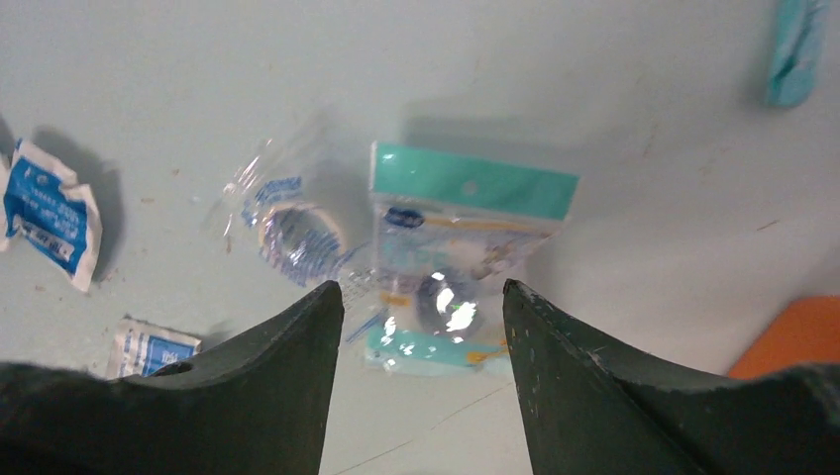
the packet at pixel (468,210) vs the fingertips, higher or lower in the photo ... Higher
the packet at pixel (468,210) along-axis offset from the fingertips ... 1.3 in
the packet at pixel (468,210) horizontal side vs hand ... Right
